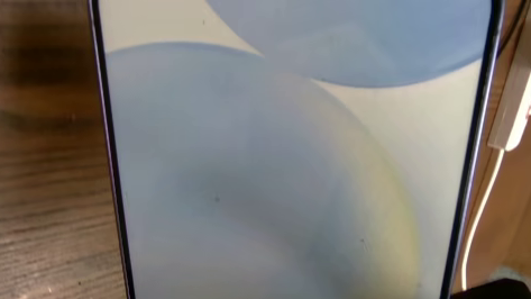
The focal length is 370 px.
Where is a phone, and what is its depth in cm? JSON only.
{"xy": [293, 107], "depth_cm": 7.0}
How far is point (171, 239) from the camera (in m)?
0.08
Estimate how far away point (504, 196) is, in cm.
64.7
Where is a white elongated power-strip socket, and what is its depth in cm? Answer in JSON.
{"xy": [522, 94], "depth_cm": 43.4}
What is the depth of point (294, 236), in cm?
7.9
